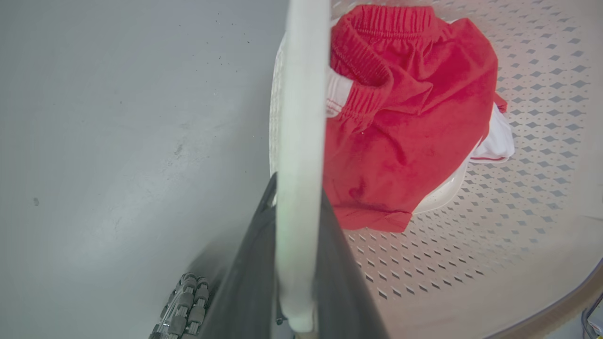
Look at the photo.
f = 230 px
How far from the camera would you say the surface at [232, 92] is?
In camera coordinates, the surface at [232, 92] has a depth of 407 mm.
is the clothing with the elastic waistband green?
no, the clothing with the elastic waistband is red.
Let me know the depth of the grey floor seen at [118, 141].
Along the camera's viewing axis, the grey floor seen at [118, 141] is 380 mm out.
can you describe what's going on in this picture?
the camera looks down at a white basket with small holes in it, holding some red clothing with an elastic waistband and a bit of white fabric. a blurry pale bar and dark gripper parts are in front, close to the camera. the rest is mostly a plain grey surface, with something metallic near the bottom.
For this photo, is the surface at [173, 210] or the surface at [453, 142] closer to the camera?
The nearer to the camera, of the surface at [173, 210] and the surface at [453, 142], is the surface at [453, 142].
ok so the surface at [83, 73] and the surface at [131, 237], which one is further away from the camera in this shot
Of the surface at [83, 73] and the surface at [131, 237], the one with the larger depth is the surface at [131, 237].
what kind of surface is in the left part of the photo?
a plain, smooth grey surface
